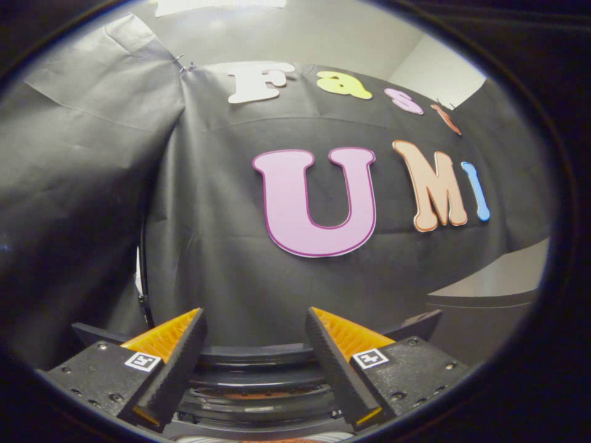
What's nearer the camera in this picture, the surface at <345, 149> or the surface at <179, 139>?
The surface at <179, 139>.
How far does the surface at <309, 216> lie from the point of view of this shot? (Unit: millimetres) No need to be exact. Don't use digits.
Four hundred forty-five millimetres.
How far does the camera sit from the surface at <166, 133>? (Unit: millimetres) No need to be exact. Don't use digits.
Three hundred sixty-eight millimetres.
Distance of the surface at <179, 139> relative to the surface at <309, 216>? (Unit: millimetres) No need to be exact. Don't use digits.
Three hundred eighty-two millimetres.
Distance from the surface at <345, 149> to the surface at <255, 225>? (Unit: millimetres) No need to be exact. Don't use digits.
Three hundred twenty-five millimetres.
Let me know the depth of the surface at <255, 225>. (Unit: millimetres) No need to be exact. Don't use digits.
Four hundred twenty-three millimetres.
